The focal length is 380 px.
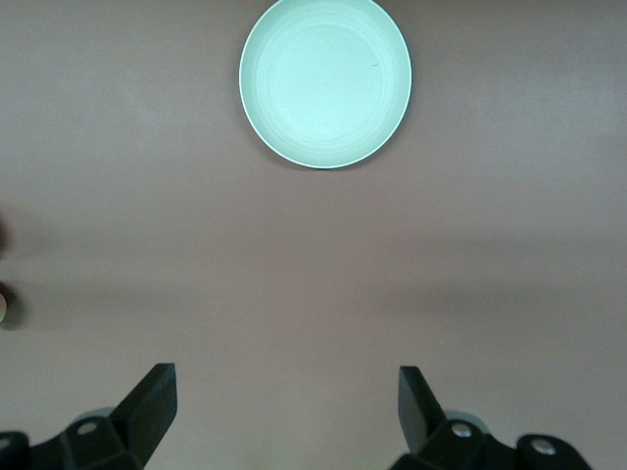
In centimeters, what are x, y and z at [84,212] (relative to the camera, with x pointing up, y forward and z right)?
(3.5, 56.1, -34.5)

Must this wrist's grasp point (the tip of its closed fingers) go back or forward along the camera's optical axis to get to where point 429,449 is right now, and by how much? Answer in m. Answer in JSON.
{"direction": "back", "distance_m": 0.067}

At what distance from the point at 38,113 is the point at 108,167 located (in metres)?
0.120

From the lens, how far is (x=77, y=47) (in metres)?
0.514

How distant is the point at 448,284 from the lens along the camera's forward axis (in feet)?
1.857

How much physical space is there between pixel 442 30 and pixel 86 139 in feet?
1.694

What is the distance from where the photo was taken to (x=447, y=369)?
0.592 metres

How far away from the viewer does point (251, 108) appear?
0.512 meters

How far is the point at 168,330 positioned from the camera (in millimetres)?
595

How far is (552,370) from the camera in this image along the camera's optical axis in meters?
0.587

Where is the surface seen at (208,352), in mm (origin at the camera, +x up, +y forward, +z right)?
(-183, 600, -171)

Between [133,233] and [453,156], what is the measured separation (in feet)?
1.572

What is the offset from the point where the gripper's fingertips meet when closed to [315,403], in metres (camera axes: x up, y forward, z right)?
(-0.211, 0.448, 0.011)

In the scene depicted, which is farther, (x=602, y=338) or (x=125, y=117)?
(x=602, y=338)

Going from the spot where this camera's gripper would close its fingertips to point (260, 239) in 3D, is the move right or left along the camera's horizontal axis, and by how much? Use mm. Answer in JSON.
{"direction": "left", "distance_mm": 72}

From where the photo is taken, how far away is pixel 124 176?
549mm

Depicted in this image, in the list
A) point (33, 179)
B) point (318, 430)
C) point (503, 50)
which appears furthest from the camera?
point (318, 430)

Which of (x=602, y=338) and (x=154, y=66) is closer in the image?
(x=154, y=66)

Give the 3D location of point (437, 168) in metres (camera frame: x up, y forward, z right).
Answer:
(0.096, 0.535, 0.172)

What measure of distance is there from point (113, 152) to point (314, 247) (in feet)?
1.055

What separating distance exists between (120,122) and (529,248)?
617 mm

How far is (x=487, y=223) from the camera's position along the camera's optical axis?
21.54 inches

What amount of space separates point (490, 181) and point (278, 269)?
331 millimetres

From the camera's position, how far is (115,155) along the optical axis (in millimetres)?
542

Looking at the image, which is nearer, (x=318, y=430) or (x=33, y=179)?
(x=33, y=179)

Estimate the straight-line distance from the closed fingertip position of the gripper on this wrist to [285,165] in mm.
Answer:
410

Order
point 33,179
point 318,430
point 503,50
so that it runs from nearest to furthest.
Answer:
point 503,50 < point 33,179 < point 318,430
